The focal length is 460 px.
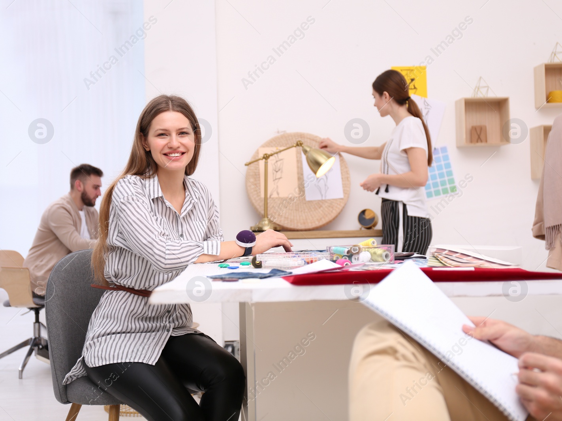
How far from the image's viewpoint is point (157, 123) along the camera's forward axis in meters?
1.43

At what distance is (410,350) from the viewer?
0.74 m

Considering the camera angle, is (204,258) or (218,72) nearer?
(204,258)

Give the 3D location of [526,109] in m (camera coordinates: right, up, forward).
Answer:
(1.71, 0.71, 3.22)

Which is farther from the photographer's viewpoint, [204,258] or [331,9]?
[331,9]

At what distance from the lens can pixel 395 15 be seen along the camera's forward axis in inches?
124

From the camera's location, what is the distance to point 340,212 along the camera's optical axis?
3.03m

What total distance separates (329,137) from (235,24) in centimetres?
96

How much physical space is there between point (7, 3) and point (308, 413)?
15.8 ft

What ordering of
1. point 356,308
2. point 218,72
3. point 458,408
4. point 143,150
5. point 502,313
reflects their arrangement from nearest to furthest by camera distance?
point 458,408
point 356,308
point 143,150
point 502,313
point 218,72

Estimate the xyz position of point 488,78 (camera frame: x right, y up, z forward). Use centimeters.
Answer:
(144, 92, 321)

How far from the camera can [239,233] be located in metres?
1.37

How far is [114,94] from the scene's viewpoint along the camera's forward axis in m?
4.23

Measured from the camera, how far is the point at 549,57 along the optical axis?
3.23 m

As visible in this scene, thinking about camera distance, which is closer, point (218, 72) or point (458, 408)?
point (458, 408)

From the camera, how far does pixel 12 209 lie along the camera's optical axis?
444cm

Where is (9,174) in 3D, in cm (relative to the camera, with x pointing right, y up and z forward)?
(-261, 35, 441)

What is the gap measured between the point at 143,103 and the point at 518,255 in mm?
3773

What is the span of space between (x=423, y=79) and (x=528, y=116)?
788 millimetres

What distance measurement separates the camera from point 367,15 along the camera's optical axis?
3.12 metres

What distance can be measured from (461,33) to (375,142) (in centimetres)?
97

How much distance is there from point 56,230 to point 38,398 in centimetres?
99

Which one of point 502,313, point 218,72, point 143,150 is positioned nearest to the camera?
point 143,150
